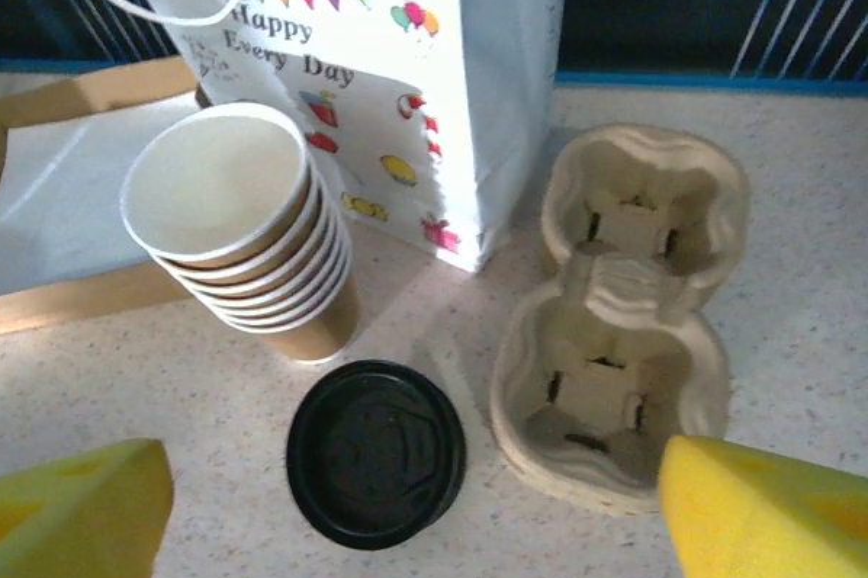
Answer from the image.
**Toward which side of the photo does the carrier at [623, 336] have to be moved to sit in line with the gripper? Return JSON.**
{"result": "left"}

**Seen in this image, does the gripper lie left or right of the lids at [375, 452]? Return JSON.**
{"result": "right"}

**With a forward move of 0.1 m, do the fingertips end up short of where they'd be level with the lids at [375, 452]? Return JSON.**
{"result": true}

